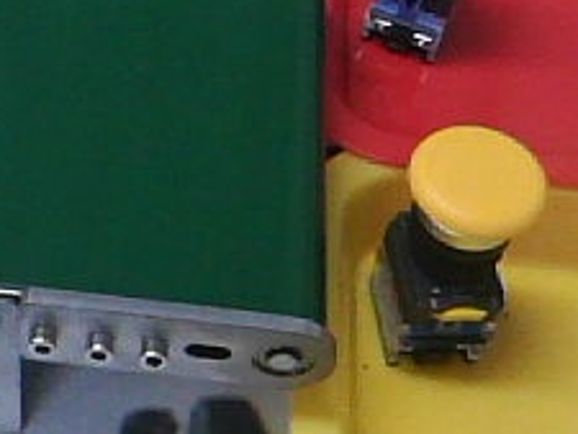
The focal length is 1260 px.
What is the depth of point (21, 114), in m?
0.356
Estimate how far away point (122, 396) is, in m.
0.380
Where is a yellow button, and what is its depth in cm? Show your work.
Position in the image: (479, 183)
Endpoints: (409, 187), (545, 187)
Apparent span = 545 - 409 = 136 px
Physical span ≈ 3.7 cm
Distance = focal length × physical span / apparent span = 1260 × 3.7 / 136 = 34.3 cm
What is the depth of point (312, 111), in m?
0.372
